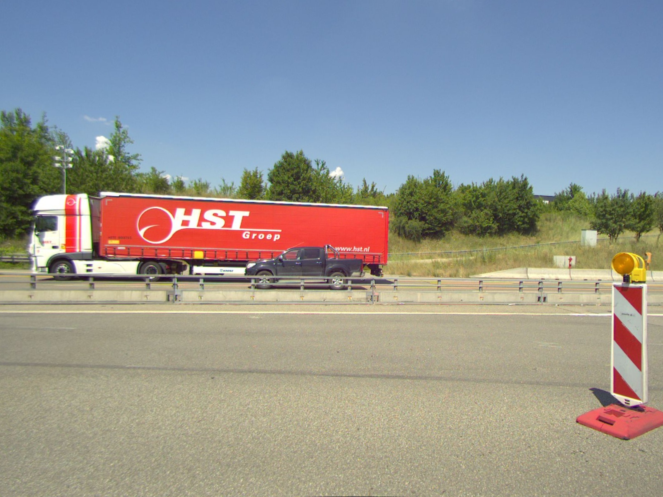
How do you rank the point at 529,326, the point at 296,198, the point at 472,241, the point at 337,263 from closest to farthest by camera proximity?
the point at 529,326
the point at 337,263
the point at 296,198
the point at 472,241

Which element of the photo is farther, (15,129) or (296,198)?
(296,198)

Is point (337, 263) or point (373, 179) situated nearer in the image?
point (337, 263)

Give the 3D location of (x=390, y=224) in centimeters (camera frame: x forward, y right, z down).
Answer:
(2104, 312, -120)

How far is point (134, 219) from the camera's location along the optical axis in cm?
1973

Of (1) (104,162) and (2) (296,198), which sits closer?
(1) (104,162)

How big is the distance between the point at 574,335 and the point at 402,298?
6028 millimetres

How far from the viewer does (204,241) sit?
2013 centimetres

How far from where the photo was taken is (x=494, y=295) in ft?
44.2

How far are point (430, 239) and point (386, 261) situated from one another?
3050 cm

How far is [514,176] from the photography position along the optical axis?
54703 millimetres

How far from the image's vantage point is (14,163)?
32855mm

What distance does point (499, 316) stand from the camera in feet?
31.0

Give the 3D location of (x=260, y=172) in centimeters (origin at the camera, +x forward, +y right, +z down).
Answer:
(4552, -774, -795)

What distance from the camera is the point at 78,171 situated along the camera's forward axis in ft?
109

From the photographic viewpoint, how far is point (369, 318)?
899 cm

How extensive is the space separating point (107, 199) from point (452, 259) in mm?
24527

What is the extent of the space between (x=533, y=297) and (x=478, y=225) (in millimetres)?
38972

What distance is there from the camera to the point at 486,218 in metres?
50.9

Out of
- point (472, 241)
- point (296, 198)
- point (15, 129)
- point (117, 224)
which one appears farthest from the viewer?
point (472, 241)

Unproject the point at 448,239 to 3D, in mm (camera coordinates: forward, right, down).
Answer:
(47752, 13980, -1078)

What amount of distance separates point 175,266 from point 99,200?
9.76 m

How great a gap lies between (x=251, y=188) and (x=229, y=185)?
15.1 feet
